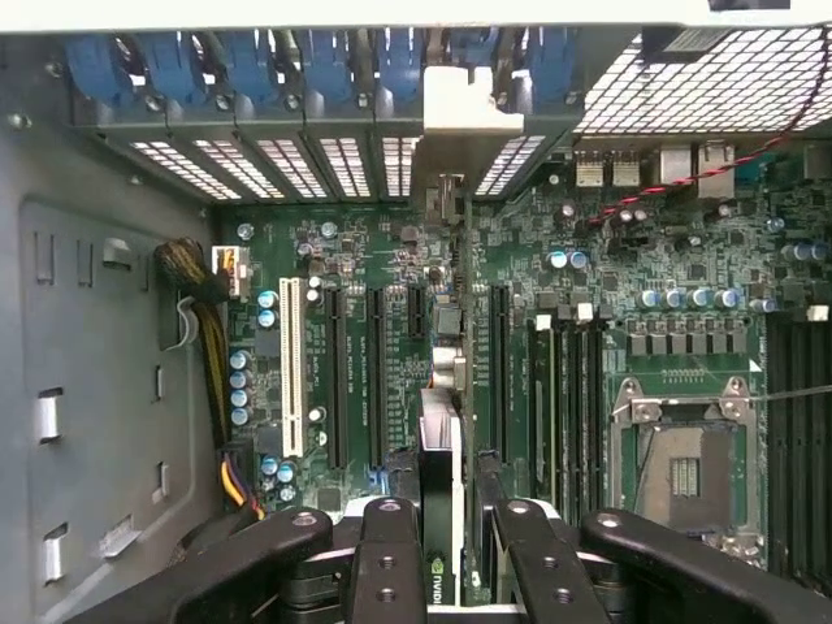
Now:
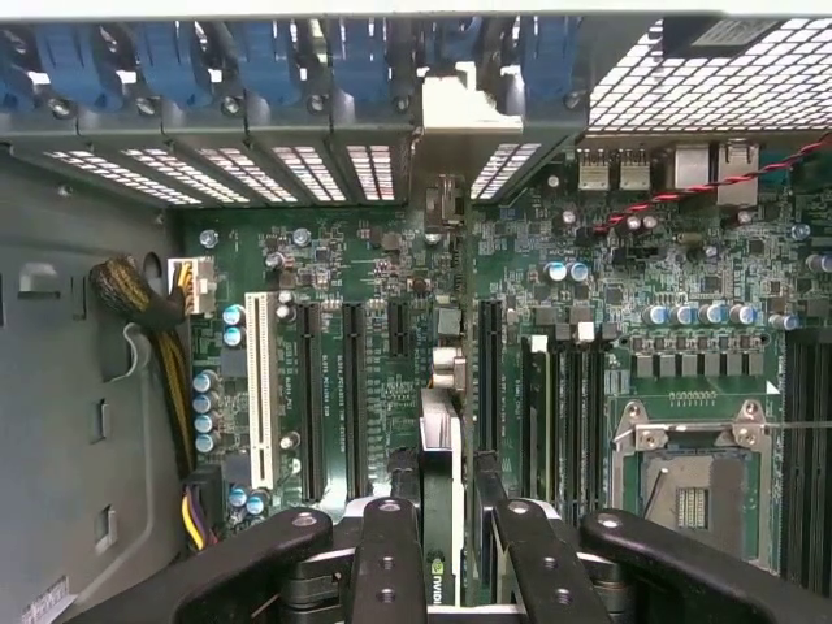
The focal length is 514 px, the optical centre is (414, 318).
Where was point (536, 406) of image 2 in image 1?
[541, 379]
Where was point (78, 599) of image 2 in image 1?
[140, 537]
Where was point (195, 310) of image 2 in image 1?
[236, 292]
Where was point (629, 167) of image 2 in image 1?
[621, 166]
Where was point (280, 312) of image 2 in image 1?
[310, 296]
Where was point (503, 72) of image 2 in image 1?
[514, 75]
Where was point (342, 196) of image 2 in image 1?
[367, 192]
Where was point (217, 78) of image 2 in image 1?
[281, 80]
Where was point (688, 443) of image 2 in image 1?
[680, 416]
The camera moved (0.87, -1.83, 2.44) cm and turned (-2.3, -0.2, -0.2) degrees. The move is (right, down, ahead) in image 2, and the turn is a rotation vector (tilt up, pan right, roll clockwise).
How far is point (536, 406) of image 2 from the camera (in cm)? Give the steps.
Match in image 1: (541, 379)
Lens distortion: small
With the camera's turn undone = (541, 379) rotated by (2.3, 0.2, 0.2) degrees = (542, 359)
Shift in y = 359 − 406 = -47 px
Pixels from centre = 359 − 318 = 41 px
Depth = (focal length × move down − pixels from centre × move ahead) ÷ shift = (514 × (-1.83) − 41 × 2.44) ÷ (-47) = (-940.62 − 100.04) ÷ (-47) = -1040.66 ÷ (-47) = 22.1 cm
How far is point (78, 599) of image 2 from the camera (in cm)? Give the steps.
Match in image 1: (140, 537)
Lens distortion: small
With the camera's turn undone = (140, 537) rotated by (2.3, 0.2, 0.2) degrees = (146, 512)
Shift in y = 512 − 599 = -87 px
Pixels from centre = 512 − 318 = 194 px
Depth = (focal length × move down − pixels from centre × move ahead) ÷ shift = (514 × (-1.83) − 194 × 2.44) ÷ (-87) = (-940.62 − 473.36) ÷ (-87) = -1413.98 ÷ (-87) = 16.3 cm
